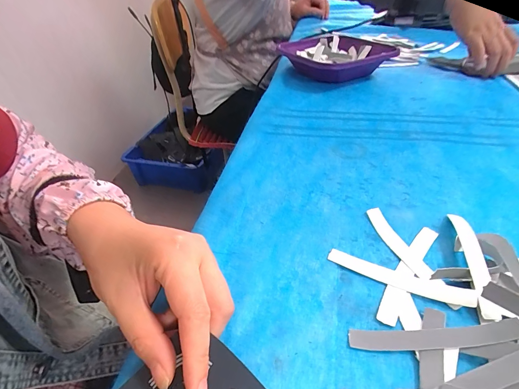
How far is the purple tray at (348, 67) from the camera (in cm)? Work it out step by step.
Endpoints: (277, 50), (400, 50)
Real size ≈ 19.7 cm
Apparent size = 400 - 277 = 123 px
Focal length ≈ 290 px
Depth = focal length × real size / apparent size = 290 × 19.7 / 123 = 46.4 cm
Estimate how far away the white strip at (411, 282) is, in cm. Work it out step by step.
Endpoints: (327, 258), (477, 302)
Real size ≈ 11.7 cm
Apparent size = √((477 - 327)² + (302 - 258)²) = 156 px
Depth = focal length × real size / apparent size = 290 × 11.7 / 156 = 21.8 cm
